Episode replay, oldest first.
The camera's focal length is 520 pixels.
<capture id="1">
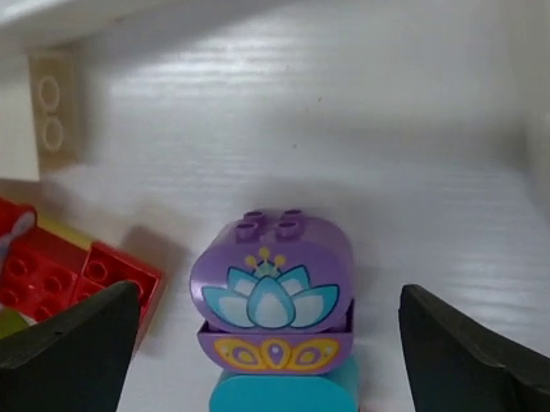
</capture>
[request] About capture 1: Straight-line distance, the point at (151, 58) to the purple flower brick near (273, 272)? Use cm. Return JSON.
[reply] {"value_cm": 9.9}
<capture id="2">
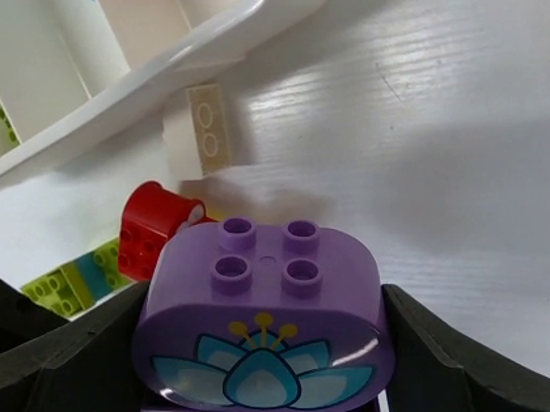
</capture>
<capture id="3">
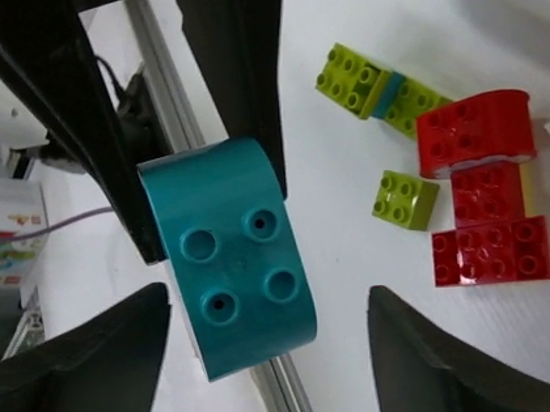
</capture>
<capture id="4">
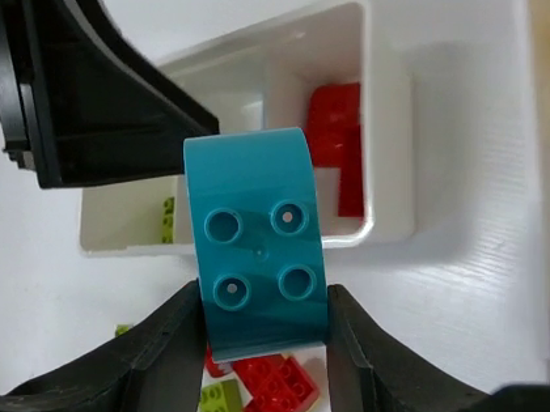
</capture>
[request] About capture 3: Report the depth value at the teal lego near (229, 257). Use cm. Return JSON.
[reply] {"value_cm": 12.6}
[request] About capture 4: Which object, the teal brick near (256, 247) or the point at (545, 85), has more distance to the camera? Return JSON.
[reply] {"value": "point at (545, 85)"}
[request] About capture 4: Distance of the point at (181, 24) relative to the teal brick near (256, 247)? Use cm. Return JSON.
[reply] {"value_cm": 44.4}
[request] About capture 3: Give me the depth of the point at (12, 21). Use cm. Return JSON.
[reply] {"value_cm": 10.1}
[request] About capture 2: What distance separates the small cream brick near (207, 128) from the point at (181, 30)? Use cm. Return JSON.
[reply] {"value_cm": 5.2}
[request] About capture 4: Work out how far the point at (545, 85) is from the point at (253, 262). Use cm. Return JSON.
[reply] {"value_cm": 22.9}
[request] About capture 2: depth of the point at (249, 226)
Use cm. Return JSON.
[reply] {"value_cm": 13.0}
